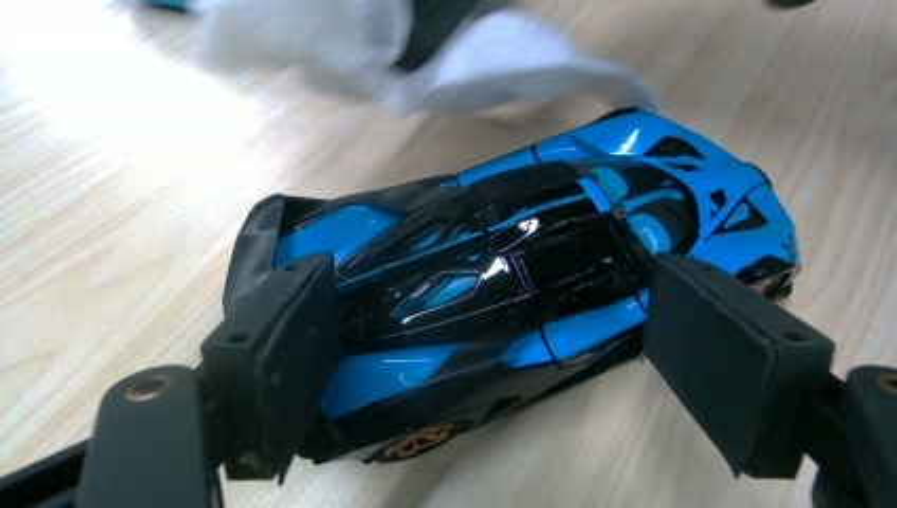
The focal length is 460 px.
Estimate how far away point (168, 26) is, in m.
0.228
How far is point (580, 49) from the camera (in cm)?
19.9
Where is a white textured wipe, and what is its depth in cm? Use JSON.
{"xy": [508, 60], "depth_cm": 11.9}
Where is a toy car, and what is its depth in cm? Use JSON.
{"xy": [493, 257], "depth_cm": 10.1}
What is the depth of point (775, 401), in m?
0.061
